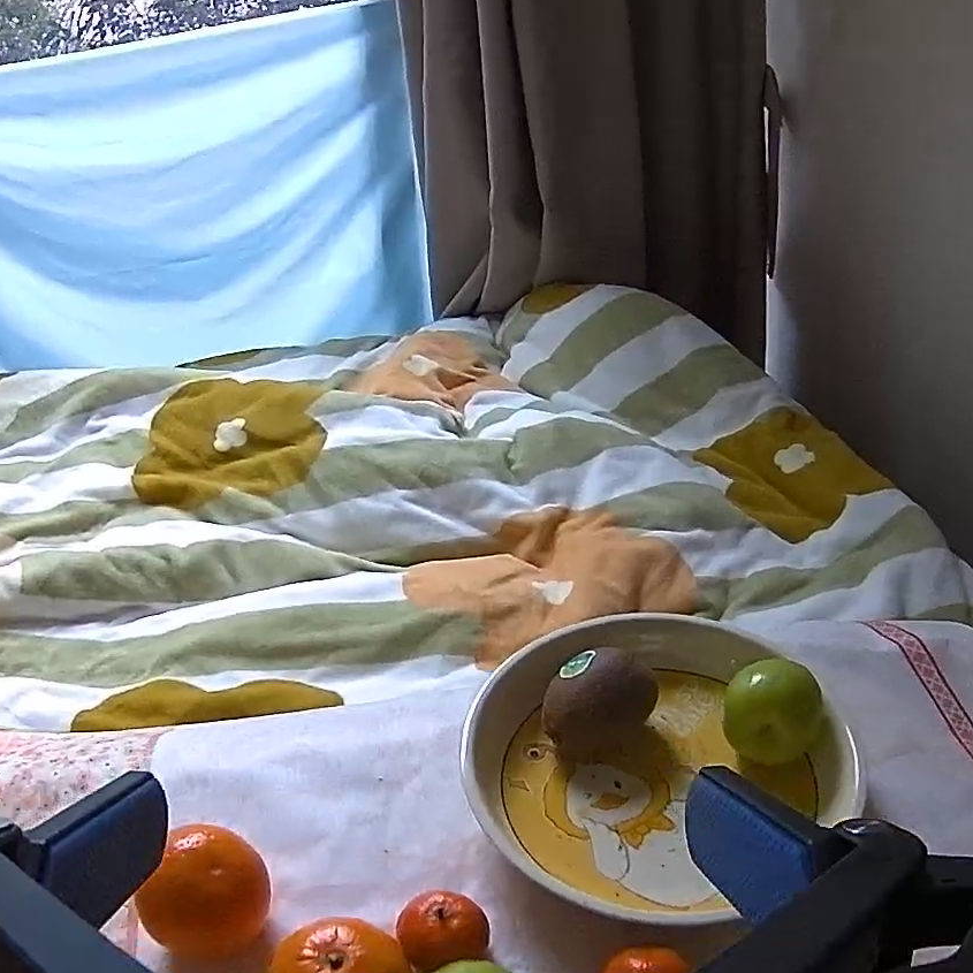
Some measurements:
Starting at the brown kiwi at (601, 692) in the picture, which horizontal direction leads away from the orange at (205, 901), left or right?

right

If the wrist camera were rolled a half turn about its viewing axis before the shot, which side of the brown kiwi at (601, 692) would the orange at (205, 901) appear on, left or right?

right

